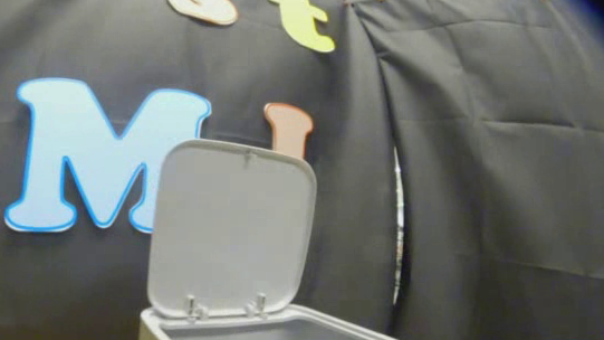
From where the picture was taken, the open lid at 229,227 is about 40 centimeters away.
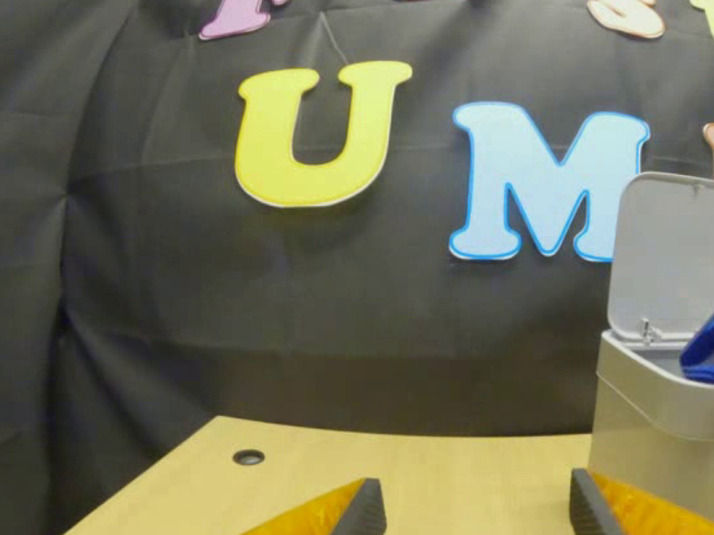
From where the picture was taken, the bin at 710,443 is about 19 centimeters away.
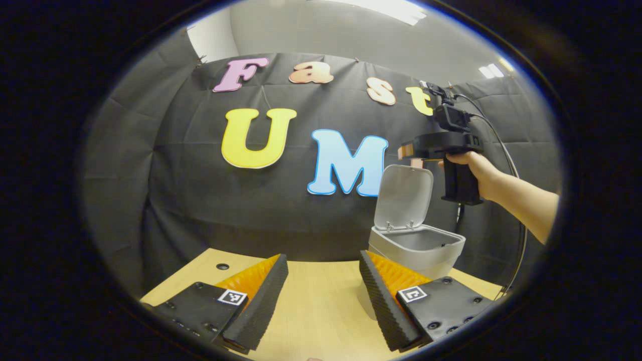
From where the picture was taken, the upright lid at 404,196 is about 45 centimeters away.
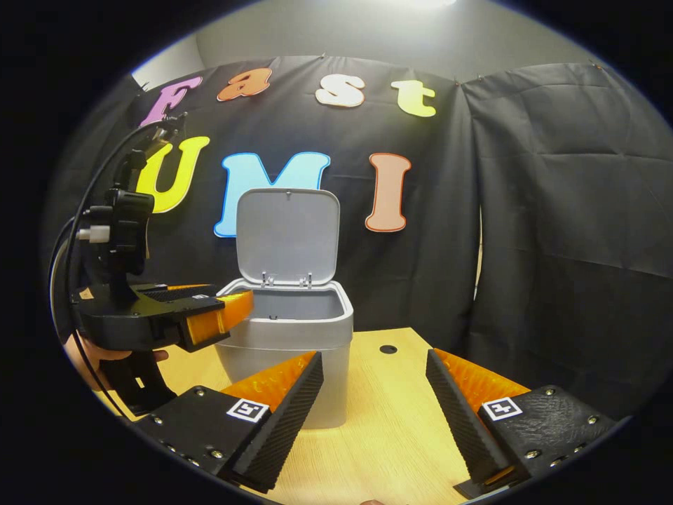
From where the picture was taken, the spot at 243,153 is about 62 centimeters away.
